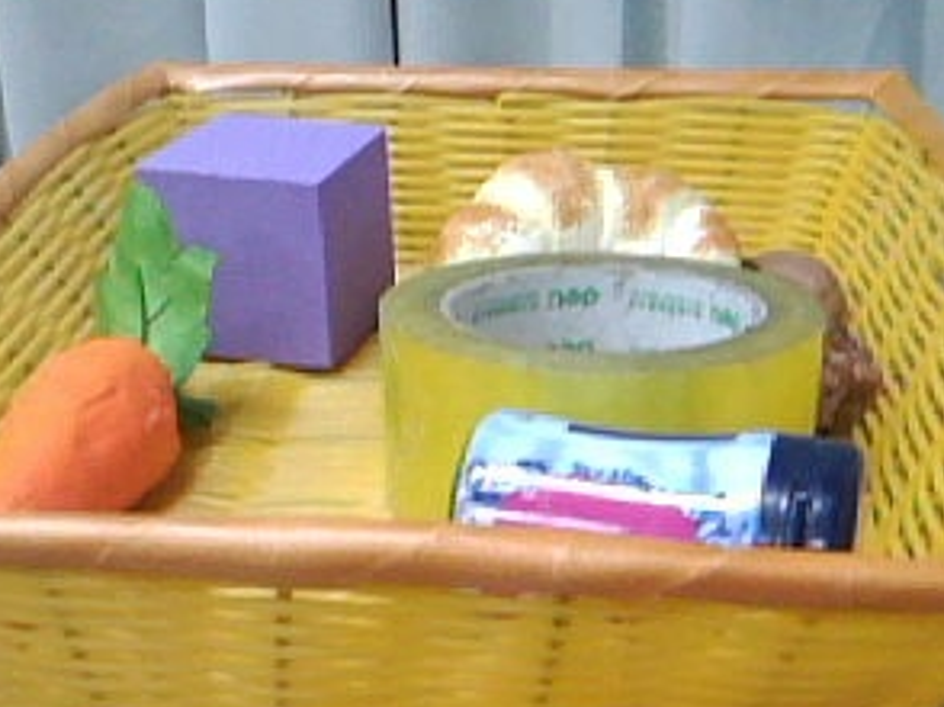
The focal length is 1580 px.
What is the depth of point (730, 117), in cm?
57.5
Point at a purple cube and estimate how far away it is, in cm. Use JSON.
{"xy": [284, 194], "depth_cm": 46.8}
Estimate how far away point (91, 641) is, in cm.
26.6
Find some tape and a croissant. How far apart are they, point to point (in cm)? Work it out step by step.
Tape: at (489, 355), depth ≈ 35.5 cm
Croissant: at (547, 200), depth ≈ 48.8 cm
Gap across the image ≈ 6.9 cm
Depth gap = 48.8 - 35.5 = 13.3 cm
Total distance = √(gap across the image² + depth gap²) = √(6.9² + 13.3²) = 15.0 cm
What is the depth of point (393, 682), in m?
0.273
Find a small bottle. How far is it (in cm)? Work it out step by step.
Location: (740, 490)
Edges: (463, 464), (857, 496)
Size in pixels = √((857 - 463)² + (496 - 464)²) = 395 px
Physical size ≈ 7.5 cm
Depth = focal length · physical size / size in pixels = 1580 · 7.5 / 395 = 30.0 cm
